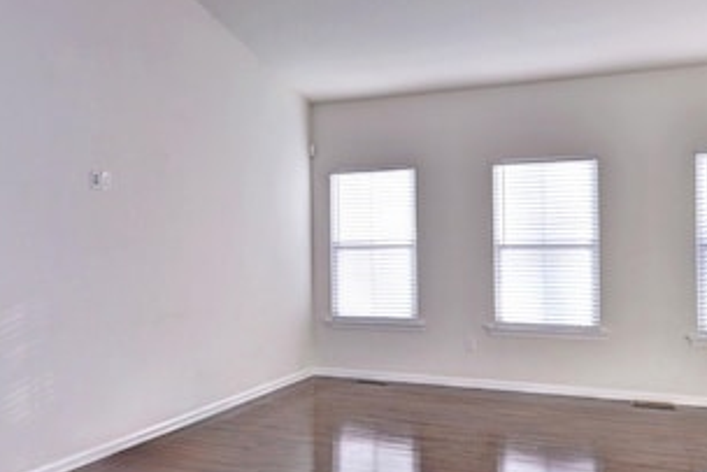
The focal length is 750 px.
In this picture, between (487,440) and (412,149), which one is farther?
(412,149)

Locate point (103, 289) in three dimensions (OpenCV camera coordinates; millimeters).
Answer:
(-1559, 334, 4594)

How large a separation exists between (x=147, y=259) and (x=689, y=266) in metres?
4.16

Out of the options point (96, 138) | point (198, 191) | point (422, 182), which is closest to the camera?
point (96, 138)

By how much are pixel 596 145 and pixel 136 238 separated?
3.81m

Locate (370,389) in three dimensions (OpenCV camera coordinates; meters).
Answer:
(0.15, 1.37, 6.67)

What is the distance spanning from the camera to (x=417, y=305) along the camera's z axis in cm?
695

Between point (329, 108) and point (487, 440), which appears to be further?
point (329, 108)

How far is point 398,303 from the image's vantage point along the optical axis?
7.04 meters

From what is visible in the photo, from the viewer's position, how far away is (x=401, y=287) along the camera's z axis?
7.03 metres

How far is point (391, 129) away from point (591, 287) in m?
2.27

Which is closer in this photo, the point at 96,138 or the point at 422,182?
the point at 96,138

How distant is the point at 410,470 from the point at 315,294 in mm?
3241

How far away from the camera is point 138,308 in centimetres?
491

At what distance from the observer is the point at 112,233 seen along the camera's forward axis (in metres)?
4.68

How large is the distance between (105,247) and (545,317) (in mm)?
3746

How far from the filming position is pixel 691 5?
5.07 metres

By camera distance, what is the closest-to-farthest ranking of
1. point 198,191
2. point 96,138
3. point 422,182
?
point 96,138, point 198,191, point 422,182

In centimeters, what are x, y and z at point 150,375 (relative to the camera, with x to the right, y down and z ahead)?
(-139, 95, 503)

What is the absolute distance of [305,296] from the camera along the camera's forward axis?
7.27 metres

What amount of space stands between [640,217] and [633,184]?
0.88 ft

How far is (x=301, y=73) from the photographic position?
6.65 m

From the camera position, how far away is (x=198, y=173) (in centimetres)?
559
